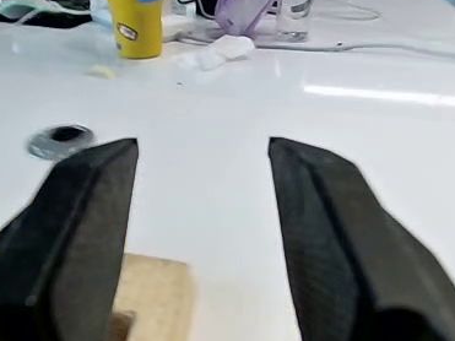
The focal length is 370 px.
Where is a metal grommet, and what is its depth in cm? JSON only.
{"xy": [54, 144], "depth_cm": 33.1}
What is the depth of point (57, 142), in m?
0.333
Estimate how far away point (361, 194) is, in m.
0.067
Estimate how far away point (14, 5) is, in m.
0.744
